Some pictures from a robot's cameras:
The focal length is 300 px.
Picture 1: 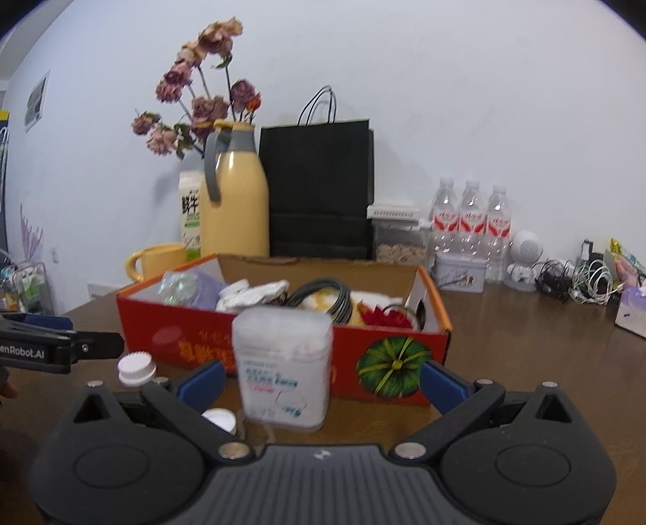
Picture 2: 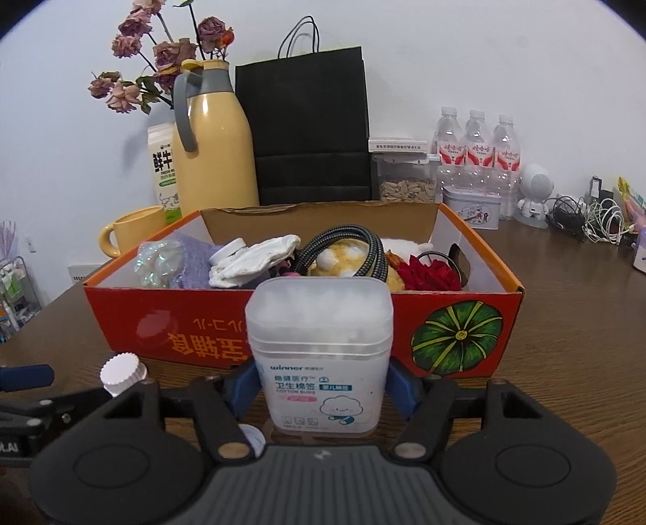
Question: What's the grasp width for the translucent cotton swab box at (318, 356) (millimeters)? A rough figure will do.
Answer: 54

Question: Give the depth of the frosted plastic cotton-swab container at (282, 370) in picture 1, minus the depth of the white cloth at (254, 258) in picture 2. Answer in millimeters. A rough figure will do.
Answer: -44

